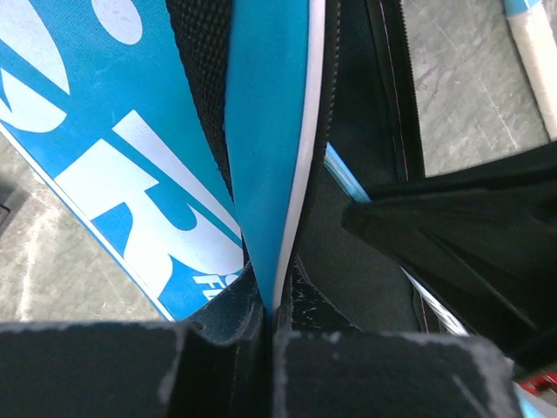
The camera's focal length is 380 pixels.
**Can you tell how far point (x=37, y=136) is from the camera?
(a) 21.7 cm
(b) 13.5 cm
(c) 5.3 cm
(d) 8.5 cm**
a

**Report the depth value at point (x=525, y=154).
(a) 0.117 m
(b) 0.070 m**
a

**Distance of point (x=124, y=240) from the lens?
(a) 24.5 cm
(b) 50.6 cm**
a

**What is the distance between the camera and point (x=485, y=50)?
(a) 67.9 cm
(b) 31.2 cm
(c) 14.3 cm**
b

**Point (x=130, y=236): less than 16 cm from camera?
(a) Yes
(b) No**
b

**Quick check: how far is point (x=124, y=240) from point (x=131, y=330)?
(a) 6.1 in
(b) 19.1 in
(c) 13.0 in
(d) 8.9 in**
d

